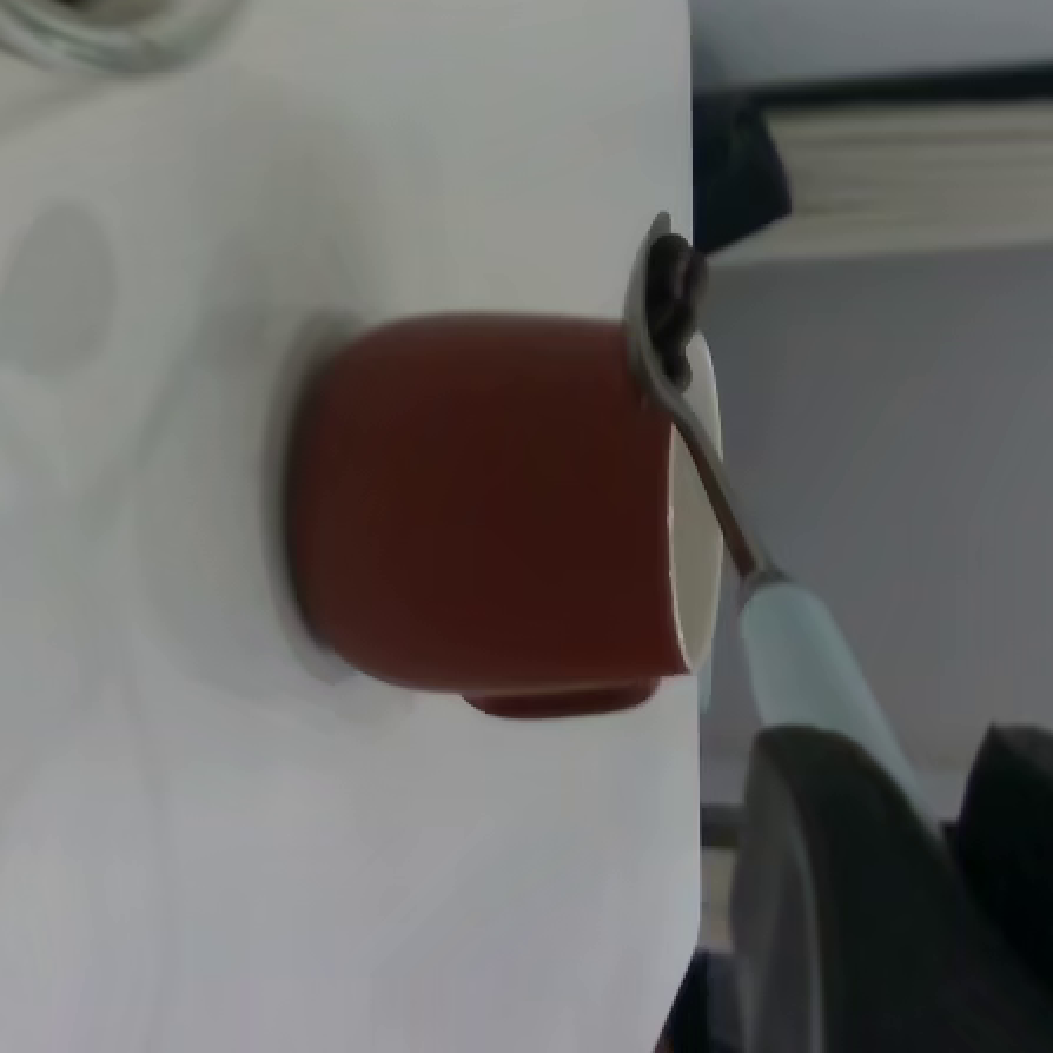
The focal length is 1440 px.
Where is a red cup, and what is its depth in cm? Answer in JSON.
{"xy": [488, 502], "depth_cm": 30.4}
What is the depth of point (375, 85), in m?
0.396
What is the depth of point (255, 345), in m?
0.321
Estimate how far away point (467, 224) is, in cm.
46.9
